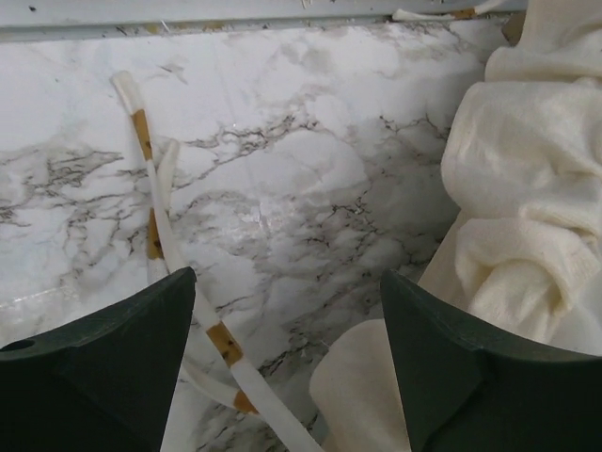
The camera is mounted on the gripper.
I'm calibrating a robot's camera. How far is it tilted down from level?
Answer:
About 64 deg.
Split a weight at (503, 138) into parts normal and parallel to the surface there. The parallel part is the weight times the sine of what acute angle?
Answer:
About 75 deg.
